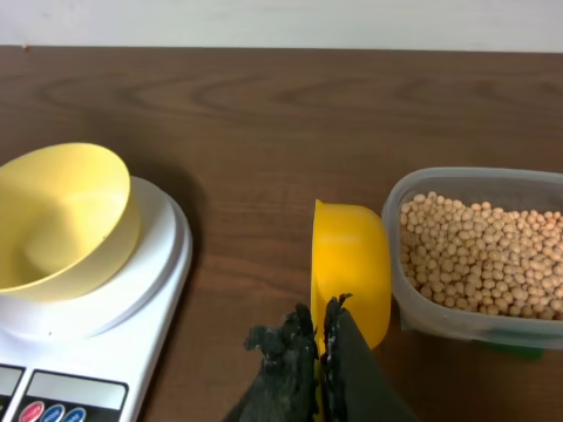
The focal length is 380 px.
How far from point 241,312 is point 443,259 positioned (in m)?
0.15

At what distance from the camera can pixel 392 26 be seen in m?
0.47

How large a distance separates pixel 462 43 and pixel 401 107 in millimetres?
147

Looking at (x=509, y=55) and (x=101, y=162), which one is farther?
(x=509, y=55)

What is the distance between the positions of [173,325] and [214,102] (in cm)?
26.5

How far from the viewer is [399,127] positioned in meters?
0.40

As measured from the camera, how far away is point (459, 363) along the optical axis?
25.4cm

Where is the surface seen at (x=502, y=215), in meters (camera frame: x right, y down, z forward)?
(0.161, 0.003, 0.264)

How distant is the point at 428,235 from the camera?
24.9cm

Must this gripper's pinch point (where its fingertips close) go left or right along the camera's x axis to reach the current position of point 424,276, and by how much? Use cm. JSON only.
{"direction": "right", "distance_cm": 8.0}

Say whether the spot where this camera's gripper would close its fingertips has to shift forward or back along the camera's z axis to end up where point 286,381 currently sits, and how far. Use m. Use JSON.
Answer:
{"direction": "back", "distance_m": 0.027}

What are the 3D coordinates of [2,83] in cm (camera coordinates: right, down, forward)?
(-35.4, -16.3, 51.0)

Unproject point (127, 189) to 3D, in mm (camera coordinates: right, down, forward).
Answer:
(-103, -15, 264)

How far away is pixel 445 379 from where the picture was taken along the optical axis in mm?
249

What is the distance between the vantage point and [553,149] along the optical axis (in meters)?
0.36

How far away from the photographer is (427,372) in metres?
0.25

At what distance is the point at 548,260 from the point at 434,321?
0.10 m

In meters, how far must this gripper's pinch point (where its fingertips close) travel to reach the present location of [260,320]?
0.20

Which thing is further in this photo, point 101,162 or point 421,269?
point 101,162

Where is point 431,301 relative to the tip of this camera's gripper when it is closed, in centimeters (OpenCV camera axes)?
(7.6, 1.6, 11.1)

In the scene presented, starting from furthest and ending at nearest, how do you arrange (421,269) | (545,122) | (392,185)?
(545,122), (392,185), (421,269)

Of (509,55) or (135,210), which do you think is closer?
(135,210)

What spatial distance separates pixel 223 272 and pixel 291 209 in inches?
3.26

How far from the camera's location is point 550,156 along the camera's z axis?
0.36 metres

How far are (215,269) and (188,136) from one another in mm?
170

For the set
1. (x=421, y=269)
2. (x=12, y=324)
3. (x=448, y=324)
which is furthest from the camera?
(x=12, y=324)

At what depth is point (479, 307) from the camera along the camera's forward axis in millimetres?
221
